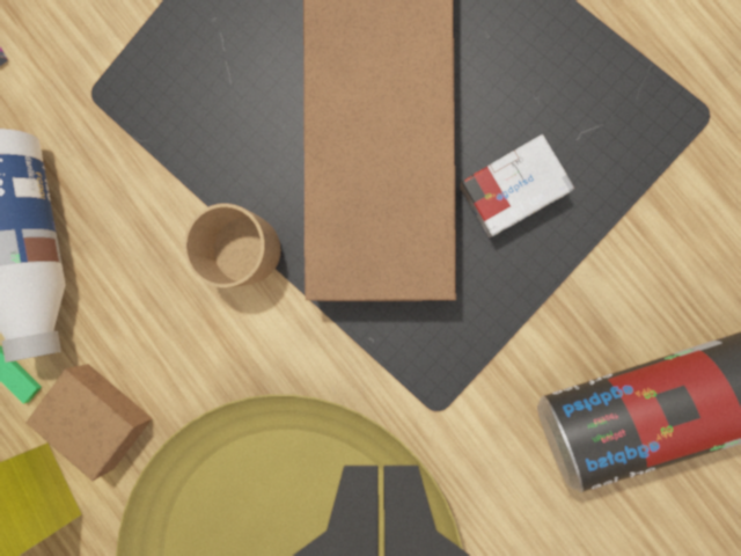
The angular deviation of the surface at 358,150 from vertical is 90 degrees.
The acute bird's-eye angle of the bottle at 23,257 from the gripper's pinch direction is 79 degrees.
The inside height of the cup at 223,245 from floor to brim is 3.7 cm.
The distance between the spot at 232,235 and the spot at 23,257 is 12.1 cm.
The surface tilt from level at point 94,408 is 0 degrees.
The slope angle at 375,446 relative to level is 24 degrees.
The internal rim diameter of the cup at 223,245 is 4.4 cm.
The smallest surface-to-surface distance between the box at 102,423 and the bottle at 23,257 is 1.2 cm.
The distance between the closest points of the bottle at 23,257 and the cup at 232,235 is 9.2 cm.
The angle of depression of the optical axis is 84 degrees.
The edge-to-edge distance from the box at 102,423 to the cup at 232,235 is 10.1 cm.
